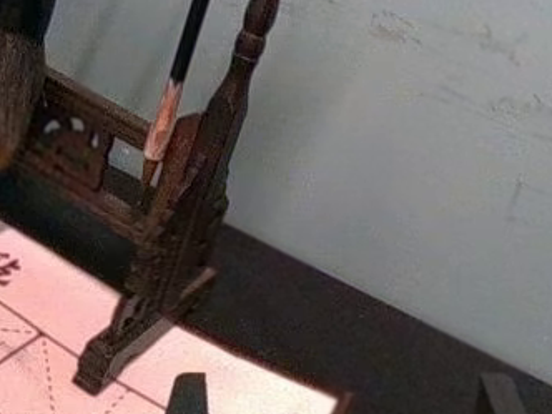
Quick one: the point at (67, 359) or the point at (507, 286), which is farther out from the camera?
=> Of the point at (507, 286) and the point at (67, 359), the more remote from the camera is the point at (507, 286).
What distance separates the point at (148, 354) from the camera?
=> The image puts the point at (148, 354) at a depth of 32.7 centimetres.
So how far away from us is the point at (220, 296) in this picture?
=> The depth of the point at (220, 296) is 38.5 centimetres.
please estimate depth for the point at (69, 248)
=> From the lens, the point at (69, 248) is about 37.5 centimetres away.
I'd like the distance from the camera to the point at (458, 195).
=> The estimated depth of the point at (458, 195) from the camera is 39.5 centimetres.
